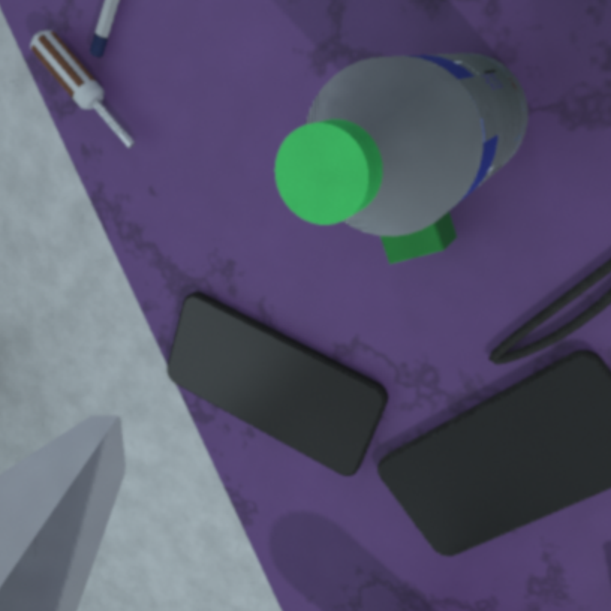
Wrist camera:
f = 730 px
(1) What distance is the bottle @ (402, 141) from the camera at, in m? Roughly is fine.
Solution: 0.23 m
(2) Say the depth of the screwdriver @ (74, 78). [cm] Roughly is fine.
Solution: 45 cm
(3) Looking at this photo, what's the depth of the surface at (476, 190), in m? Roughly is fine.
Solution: 0.39 m
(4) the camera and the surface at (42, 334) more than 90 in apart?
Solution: no
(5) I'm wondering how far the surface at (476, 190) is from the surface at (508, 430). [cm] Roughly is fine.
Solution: 14 cm
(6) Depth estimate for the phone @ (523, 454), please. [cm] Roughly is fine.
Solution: 42 cm
